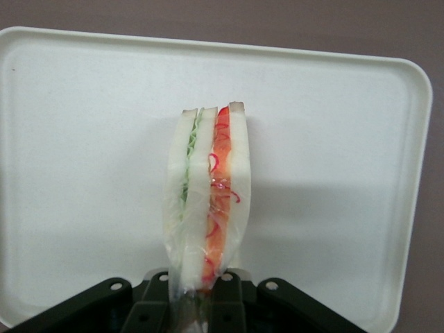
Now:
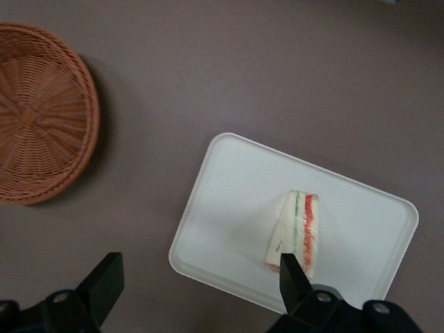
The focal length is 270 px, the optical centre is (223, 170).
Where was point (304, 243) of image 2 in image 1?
[235, 202]
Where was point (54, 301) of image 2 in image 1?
on the gripper
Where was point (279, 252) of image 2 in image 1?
[197, 232]
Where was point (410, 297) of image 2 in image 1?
out of view
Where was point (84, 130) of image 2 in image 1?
out of view
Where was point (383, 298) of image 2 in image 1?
[406, 252]
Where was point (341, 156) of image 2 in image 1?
[254, 11]
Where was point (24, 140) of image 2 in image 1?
out of view
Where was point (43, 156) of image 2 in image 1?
out of view
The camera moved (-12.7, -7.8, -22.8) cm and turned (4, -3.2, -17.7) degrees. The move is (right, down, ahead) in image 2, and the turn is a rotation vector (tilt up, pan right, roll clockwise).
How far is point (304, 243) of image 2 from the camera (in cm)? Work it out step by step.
Match in image 1: (235, 202)
Lens distortion: small
Without the rotation = (235, 202) rotated by (-4, 3.2, 17.7) degrees = (237, 226)
Disparity in x = 237 - 304 = -67 px
Pixels from centre = 237 - 223 = 14 px
Depth = (focal length * move right - pixels from centre * move ahead) / disparity = (270 * (-12.7) - 14 * (-22.8)) / (-67) = (-3429 - (-319.2)) / (-67) = -3109.8 / (-67) = 46.4 cm
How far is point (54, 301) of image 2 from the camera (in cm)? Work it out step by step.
Match in image 1: it moves with the camera, so can't triangulate
Depth by eye: about 10.1 cm
